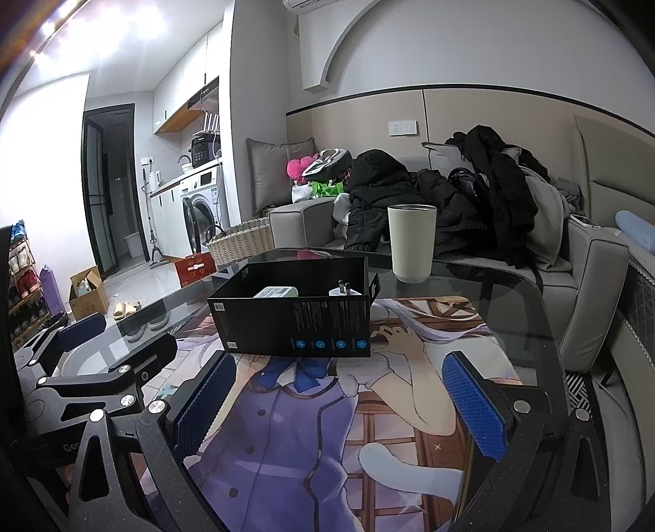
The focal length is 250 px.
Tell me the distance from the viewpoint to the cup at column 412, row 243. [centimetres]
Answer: 39.0 cm.
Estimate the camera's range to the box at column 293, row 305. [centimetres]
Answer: Estimated at 23.6 cm.
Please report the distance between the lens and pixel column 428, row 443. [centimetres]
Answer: It's roughly 15.2 cm from the lens.
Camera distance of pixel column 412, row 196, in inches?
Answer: That's 37.5 in.
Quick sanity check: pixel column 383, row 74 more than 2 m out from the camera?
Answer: no
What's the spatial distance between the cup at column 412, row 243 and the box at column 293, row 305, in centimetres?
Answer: Approximately 23.8 cm.
